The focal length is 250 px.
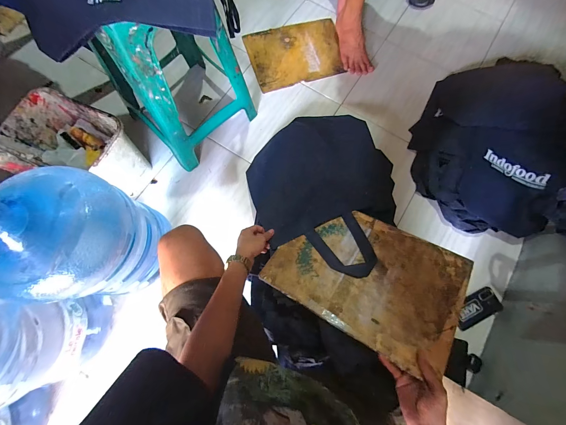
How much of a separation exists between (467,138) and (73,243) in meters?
1.13

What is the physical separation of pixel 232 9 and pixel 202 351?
78.2cm

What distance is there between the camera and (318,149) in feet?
2.62

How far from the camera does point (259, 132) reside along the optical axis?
3.031 ft

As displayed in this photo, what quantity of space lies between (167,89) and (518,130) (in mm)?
1123

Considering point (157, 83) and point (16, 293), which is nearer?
point (16, 293)

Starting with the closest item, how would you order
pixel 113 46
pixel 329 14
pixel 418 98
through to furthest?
pixel 113 46
pixel 418 98
pixel 329 14

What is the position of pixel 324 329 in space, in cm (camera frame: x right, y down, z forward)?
(8.7, 24.9, 52.2)

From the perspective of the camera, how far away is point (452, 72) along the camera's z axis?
1048 mm

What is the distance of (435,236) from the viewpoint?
0.85 metres

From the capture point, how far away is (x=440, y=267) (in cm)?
54.8

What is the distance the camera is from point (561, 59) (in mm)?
1083

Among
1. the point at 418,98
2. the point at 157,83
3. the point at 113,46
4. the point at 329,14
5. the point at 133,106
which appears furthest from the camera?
the point at 329,14

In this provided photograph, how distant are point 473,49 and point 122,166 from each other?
147.3 cm

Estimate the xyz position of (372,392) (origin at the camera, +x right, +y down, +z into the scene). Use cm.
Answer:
(17.7, 35.5, 48.3)

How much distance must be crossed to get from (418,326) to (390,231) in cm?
22.1

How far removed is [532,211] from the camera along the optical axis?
0.81 metres

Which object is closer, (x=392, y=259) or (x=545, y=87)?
(x=392, y=259)

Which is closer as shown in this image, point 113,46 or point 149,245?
point 113,46

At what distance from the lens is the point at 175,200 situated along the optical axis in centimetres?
84.3

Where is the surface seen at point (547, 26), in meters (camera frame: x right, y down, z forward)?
(1.194, -0.836, 1.105)

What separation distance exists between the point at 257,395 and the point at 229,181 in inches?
25.52

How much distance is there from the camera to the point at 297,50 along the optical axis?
102.1 centimetres
